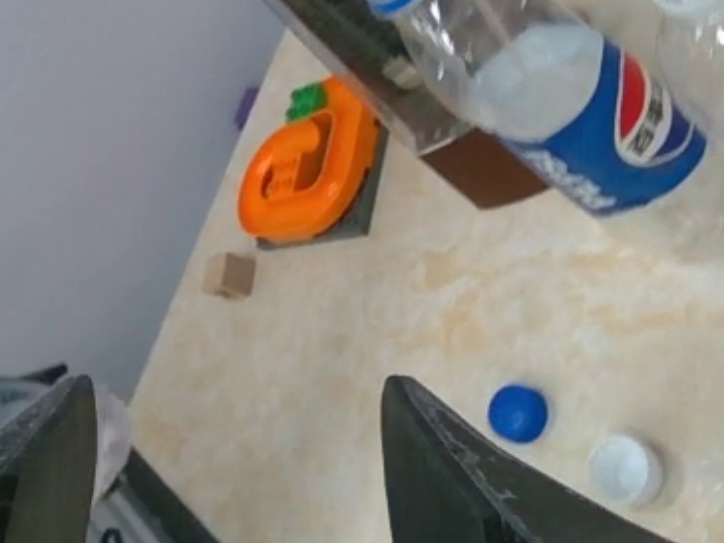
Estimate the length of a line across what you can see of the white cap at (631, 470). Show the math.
Real span ≈ 3.2 cm
Endpoints: (589, 470), (661, 470)
Span in the image = 661 - 589 = 72 px
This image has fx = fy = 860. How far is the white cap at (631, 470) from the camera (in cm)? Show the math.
Depth = focal length * real span / span in the image = 860 * 3.2 / 72 = 38.2 cm
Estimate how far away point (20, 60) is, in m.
0.762
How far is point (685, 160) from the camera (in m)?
0.344
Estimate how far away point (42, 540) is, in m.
0.107
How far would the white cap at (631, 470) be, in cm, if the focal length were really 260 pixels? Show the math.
Depth = focal length * real span / span in the image = 260 * 3.2 / 72 = 11.6 cm
